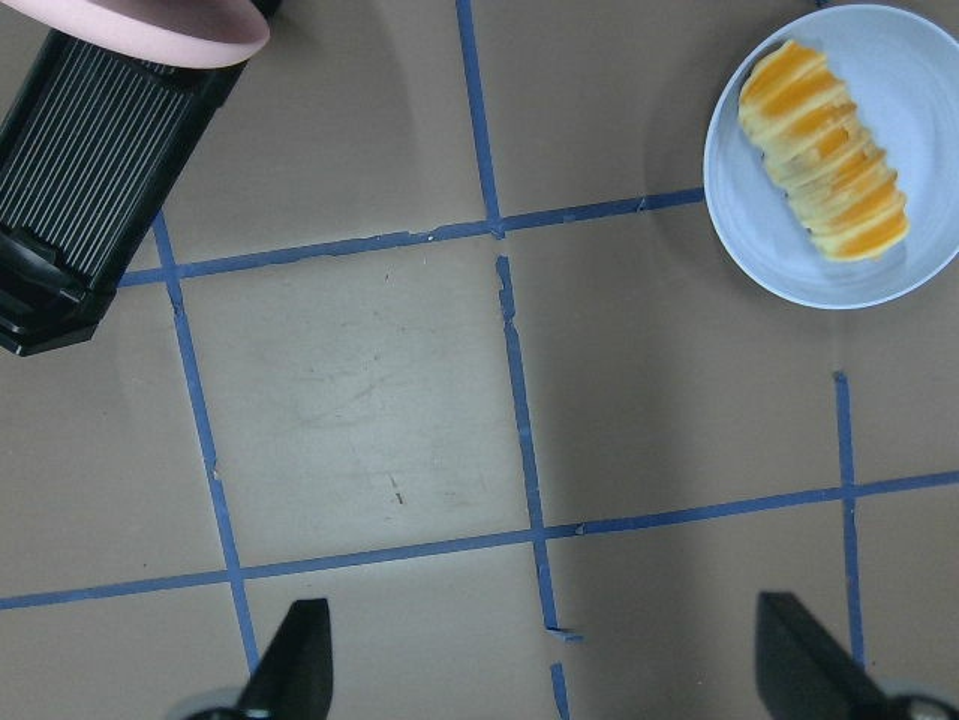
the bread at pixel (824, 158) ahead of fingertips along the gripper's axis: 30.7 cm
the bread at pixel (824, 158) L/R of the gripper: Right
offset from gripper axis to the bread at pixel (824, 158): 20.5 cm to the right / 15.5 cm up
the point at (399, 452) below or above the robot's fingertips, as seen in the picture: Above
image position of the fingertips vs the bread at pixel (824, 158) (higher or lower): Lower
